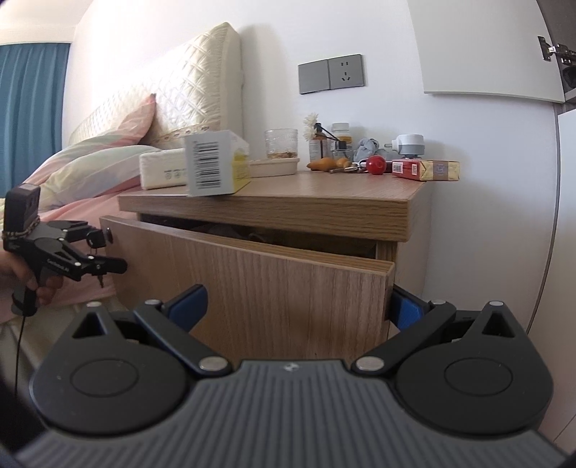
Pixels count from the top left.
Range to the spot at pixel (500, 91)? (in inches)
Approximately 15.1 inches
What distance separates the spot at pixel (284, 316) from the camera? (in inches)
Approximately 5.3 inches
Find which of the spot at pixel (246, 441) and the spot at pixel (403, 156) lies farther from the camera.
The spot at pixel (403, 156)
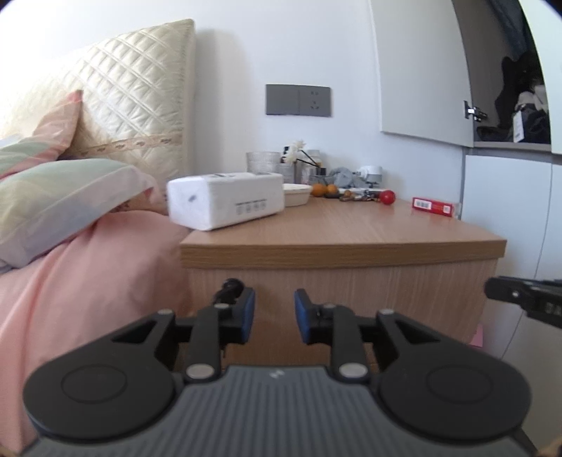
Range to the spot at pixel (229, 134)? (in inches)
Approximately 25.2 inches
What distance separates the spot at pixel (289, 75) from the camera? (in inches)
Approximately 23.8 inches
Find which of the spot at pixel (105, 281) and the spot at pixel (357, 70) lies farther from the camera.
The spot at pixel (357, 70)
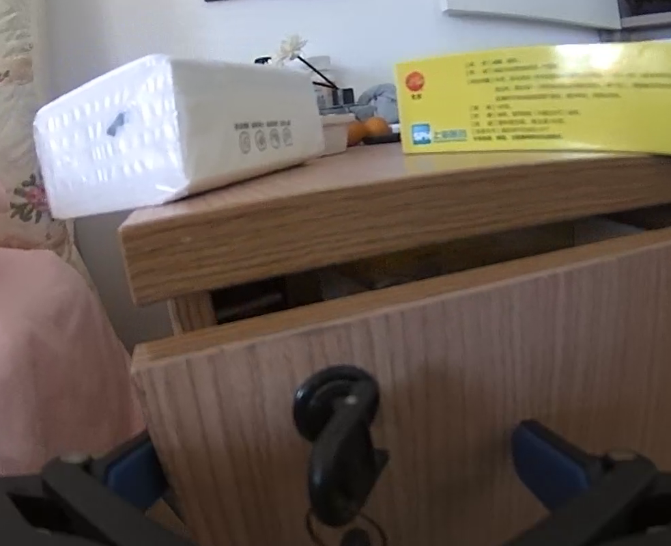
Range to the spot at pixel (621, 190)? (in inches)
Approximately 7.8 inches
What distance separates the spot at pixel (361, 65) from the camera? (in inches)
Approximately 24.4 inches
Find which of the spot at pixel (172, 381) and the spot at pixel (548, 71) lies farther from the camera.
The spot at pixel (548, 71)
